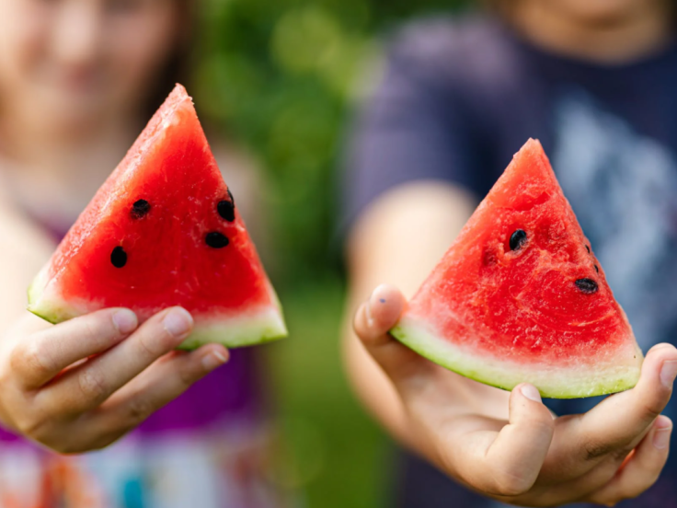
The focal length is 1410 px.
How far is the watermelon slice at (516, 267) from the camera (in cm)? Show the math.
Endpoints: (537, 139), (395, 339)
Physical size ≈ 11.4 cm
Size in pixels = √((537 − 395)² + (339 − 139)²) = 245 px
Distance = focal length × physical size / size in pixels = 1410 × 11.4 / 245 = 65.6 cm
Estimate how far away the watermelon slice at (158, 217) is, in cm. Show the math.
Endpoints: (179, 84), (179, 350)
Physical size ≈ 12.2 cm
Size in pixels = 350 − 84 = 266 px
Distance = focal length × physical size / size in pixels = 1410 × 12.2 / 266 = 64.7 cm
